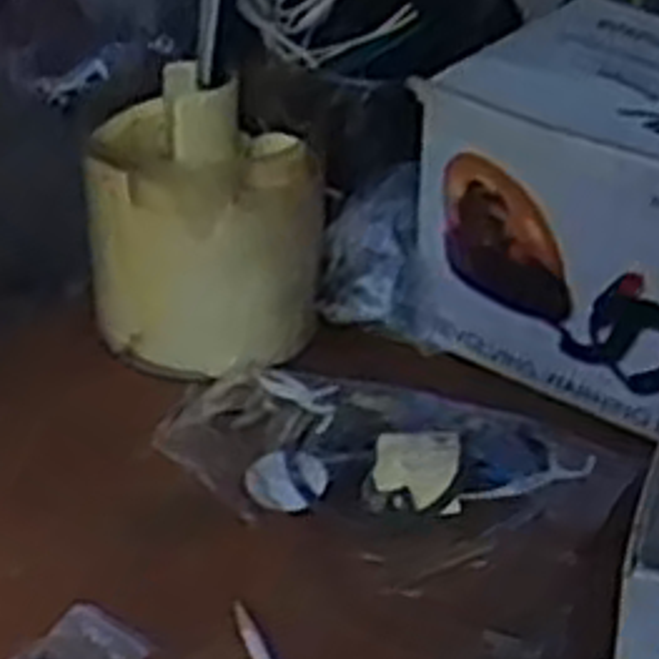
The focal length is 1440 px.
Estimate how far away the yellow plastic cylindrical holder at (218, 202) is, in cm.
73.9
